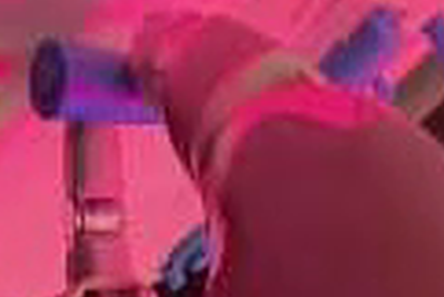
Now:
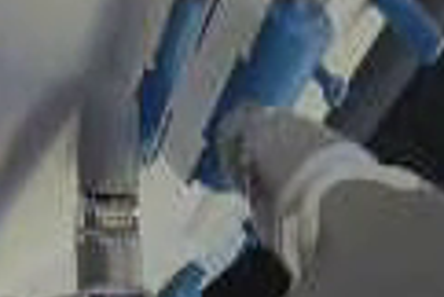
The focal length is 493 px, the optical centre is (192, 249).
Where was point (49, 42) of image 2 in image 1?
out of view
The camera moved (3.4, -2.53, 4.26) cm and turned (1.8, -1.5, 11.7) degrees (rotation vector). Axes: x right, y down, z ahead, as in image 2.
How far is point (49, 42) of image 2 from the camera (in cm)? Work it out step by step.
Match in image 1: out of view, so can't triangulate
Depth by eye ≈ 10.4 cm
